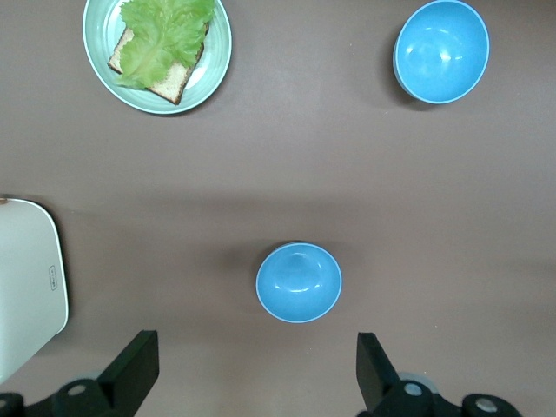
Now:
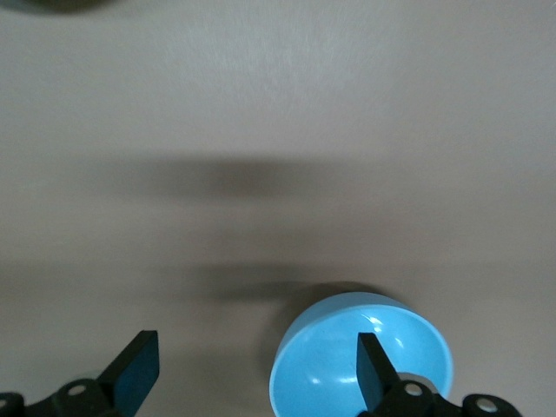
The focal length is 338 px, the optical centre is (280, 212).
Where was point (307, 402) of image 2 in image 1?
[274, 297]
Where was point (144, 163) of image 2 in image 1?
[199, 177]
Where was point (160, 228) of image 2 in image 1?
[204, 207]
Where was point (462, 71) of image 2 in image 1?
[340, 138]
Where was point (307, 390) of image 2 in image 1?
[273, 291]
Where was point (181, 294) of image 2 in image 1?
[212, 240]
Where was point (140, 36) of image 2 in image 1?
[201, 123]
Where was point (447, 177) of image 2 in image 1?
[338, 185]
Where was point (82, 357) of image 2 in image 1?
[160, 274]
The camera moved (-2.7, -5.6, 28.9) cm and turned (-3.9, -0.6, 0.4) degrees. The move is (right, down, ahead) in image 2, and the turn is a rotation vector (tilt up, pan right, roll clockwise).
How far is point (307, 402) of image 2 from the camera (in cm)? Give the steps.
In image 1: (274, 297)
Lens distortion: small
With the camera's turn undone = (274, 297) rotated by (3.9, 0.6, -0.4) degrees = (278, 273)
Parallax in y = 273 - 402 = -129 px
Pixels from centre = 273 - 212 = 61 px
Depth = (focal length * move down - pixels from centre * move ahead) / parallax = (338 * (-5.6) - 61 * 28.9) / (-129) = (-1892.8 - 1762.9) / (-129) = -3655.7 / (-129) = 28.3 cm
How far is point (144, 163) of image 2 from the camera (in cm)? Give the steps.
In image 1: (199, 177)
Lens distortion: small
With the camera's turn undone = (199, 177) rotated by (3.9, 0.6, -0.4) degrees = (202, 154)
Parallax in x = 202 - 144 = 58 px
Pixels from centre = 202 - 280 = -78 px
Depth = (focal length * move right - pixels from centre * move ahead) / parallax = (338 * (-2.7) - (-78) * 28.9) / 58 = (-912.6 - (-2254.2)) / 58 = 1341.6 / 58 = 23.1 cm
